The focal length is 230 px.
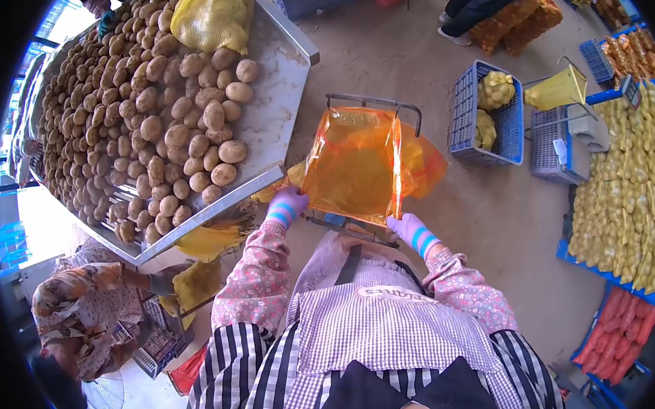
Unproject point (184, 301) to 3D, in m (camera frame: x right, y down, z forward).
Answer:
(-0.570, 0.376, 0.720)

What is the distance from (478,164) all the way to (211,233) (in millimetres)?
1371

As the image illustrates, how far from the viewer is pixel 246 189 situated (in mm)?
462

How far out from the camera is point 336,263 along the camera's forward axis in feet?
1.798

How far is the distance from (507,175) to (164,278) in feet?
6.267

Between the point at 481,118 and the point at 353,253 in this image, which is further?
the point at 481,118

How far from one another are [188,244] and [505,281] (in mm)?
1902

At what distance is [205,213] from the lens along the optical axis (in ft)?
1.560

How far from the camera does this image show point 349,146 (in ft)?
1.963

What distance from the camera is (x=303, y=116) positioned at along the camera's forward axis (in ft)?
4.008

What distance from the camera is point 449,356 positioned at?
0.561 ft

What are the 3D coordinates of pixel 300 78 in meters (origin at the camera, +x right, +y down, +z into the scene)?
(-0.065, -0.287, 0.467)

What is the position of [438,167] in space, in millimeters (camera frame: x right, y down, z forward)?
(439, -148, 836)

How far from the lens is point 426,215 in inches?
47.11

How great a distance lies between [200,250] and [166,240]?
0.285m

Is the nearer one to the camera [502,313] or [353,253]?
[502,313]

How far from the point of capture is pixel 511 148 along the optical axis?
37.10 inches

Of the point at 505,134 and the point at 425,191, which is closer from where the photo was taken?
the point at 425,191

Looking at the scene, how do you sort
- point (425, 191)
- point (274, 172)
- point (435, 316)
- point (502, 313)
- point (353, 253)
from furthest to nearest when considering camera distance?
point (425, 191), point (353, 253), point (274, 172), point (502, 313), point (435, 316)

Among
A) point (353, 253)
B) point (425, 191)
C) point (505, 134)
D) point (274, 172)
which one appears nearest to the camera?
point (274, 172)

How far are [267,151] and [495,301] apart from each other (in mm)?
552

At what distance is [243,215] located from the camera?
28.64 inches

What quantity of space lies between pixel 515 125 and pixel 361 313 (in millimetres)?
1296
